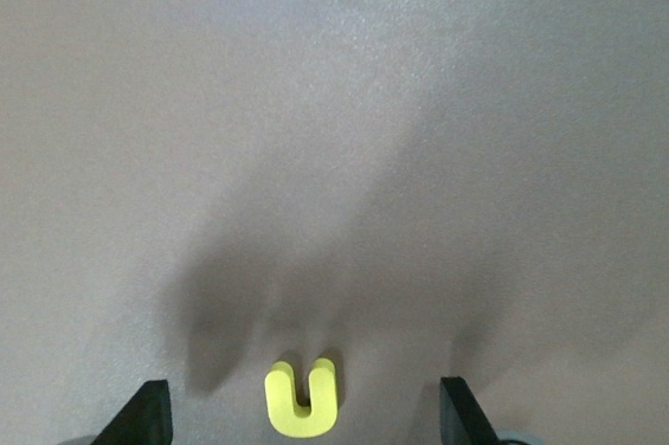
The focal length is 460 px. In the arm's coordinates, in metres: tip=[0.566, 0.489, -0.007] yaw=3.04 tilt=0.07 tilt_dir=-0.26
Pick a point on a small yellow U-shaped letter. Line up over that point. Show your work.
Small yellow U-shaped letter: pixel (295, 420)
Spot straight below the gripper: (306, 385)
Gap right in the picture ≈ -0.001 m
Gap up in the picture ≈ -0.006 m
Picture right, in the arm's axes = (cos(yaw), sin(yaw)) = (cos(3.04), sin(3.04)) = (-0.995, 0.101)
Picture up, in the arm's axes = (-sin(yaw), cos(yaw)) = (-0.101, -0.995)
Move = gap right × picture right + gap up × picture up = -0.001 × (-0.995, 0.101) + (-0.006) × (-0.101, -0.995) = (0.002, 0.006) m
Goal = tip + move = (0.566, 0.489) + (0.002, 0.006) = (0.568, 0.495) m
Length of the move = √(0.002² + 0.006²) = 0.006 m
Lined up to begin with (within 0.02 m)? 0.006 < 0.02, so yes
